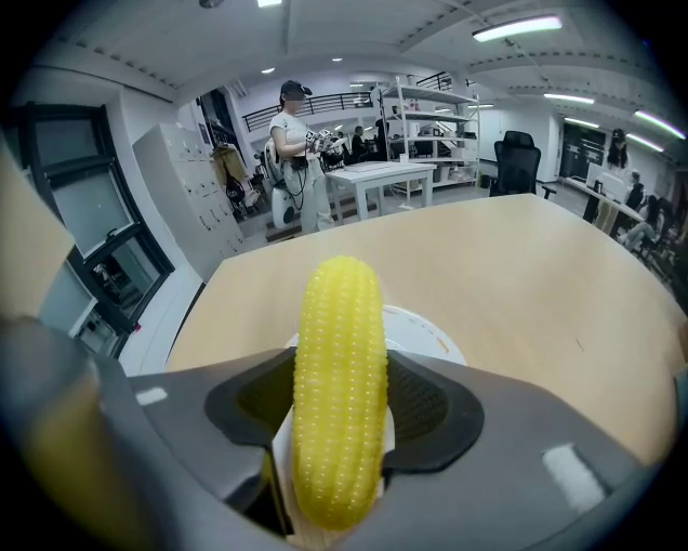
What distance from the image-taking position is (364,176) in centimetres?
78.4

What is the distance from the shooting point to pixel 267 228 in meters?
2.519

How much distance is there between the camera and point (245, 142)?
453.0 centimetres

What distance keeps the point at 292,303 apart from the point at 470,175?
4068 millimetres

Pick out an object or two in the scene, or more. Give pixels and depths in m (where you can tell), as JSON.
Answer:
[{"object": "person", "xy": [290, 156], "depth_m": 1.018}, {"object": "corn cob", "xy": [341, 409]}, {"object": "white plate", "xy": [432, 327], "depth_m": 0.126}]

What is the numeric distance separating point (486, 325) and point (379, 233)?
213mm

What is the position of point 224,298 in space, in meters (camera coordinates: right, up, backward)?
(-0.193, -0.039, -0.230)

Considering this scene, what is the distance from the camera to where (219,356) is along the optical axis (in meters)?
0.150

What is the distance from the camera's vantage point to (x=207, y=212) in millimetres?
1438

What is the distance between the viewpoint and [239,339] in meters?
0.165

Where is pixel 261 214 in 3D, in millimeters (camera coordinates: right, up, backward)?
(-1474, 1068, -2608)

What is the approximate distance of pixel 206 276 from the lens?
5.308 feet

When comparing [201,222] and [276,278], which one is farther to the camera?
[201,222]

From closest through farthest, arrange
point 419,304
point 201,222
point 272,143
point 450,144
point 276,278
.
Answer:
1. point 419,304
2. point 276,278
3. point 272,143
4. point 201,222
5. point 450,144

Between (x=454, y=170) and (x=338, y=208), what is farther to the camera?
(x=454, y=170)

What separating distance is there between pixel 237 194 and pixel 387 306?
329.1cm

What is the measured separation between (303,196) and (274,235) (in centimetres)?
120.9

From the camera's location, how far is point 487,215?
266 millimetres
